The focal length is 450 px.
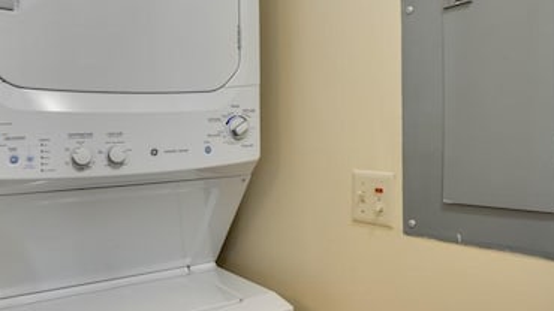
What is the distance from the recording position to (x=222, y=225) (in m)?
1.48

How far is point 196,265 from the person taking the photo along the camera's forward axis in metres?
1.48

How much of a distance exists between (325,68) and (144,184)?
2.03 feet

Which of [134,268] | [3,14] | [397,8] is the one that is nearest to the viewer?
[3,14]

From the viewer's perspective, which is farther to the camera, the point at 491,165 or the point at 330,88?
the point at 330,88

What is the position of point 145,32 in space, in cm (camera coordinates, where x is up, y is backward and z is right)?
(31, -113, -33)

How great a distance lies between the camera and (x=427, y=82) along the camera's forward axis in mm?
1075

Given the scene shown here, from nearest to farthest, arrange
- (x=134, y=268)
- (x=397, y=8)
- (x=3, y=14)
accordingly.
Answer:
(x=3, y=14) → (x=397, y=8) → (x=134, y=268)

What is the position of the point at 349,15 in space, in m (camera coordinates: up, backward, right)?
(0.39, -1.26, 0.20)

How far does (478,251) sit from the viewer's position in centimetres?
100

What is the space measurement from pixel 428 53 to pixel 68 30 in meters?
0.84

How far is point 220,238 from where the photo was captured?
4.95ft

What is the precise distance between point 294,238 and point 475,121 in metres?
0.68

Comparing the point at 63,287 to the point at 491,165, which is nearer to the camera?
the point at 491,165

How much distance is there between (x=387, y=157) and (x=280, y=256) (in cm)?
53

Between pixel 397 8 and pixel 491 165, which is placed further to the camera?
pixel 397 8

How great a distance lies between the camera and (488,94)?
0.97 m

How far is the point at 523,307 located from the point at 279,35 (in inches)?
40.5

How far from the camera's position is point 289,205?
1.45 metres

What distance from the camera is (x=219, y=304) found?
119 cm

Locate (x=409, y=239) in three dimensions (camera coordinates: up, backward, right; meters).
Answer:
(-0.21, -1.13, 0.33)

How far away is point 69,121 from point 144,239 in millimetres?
455

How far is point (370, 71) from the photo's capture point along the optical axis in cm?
121
